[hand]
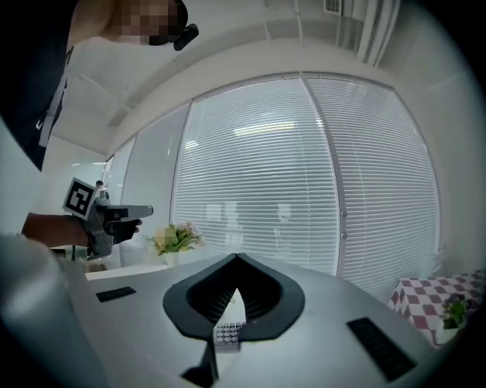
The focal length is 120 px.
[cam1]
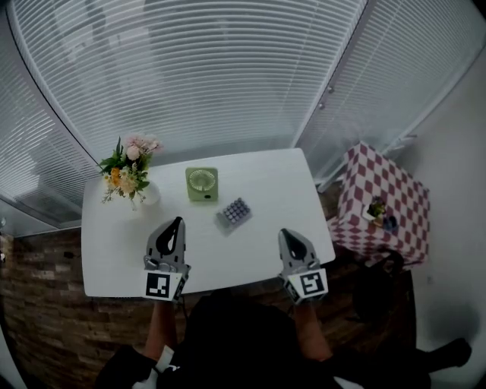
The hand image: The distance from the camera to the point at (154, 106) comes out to 50 inches.
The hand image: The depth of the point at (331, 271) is 18 inches.
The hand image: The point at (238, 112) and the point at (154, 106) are 63 inches apart.
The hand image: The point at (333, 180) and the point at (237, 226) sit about 23 inches from each other.
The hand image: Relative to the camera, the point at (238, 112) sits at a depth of 30 inches.
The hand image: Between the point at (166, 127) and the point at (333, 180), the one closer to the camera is the point at (333, 180).
